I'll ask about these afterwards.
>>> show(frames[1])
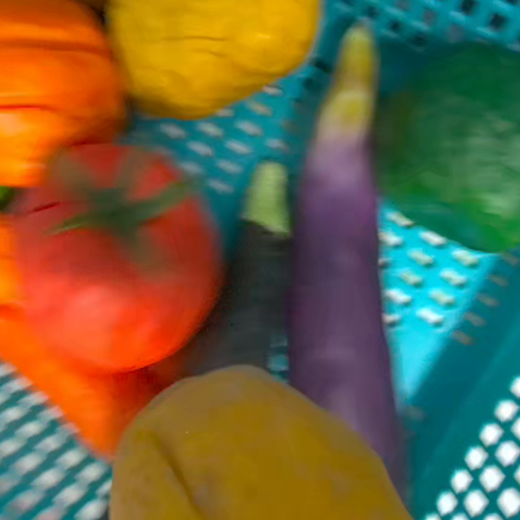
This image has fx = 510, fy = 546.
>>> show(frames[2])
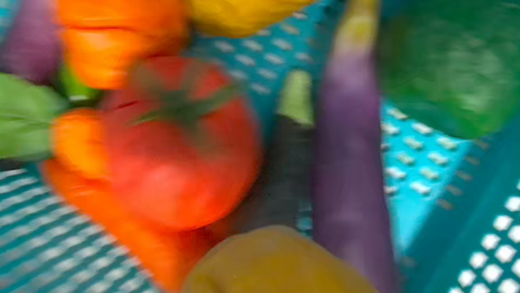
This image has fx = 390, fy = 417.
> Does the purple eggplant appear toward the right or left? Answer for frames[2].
right
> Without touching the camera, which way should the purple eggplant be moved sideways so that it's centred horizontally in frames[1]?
left
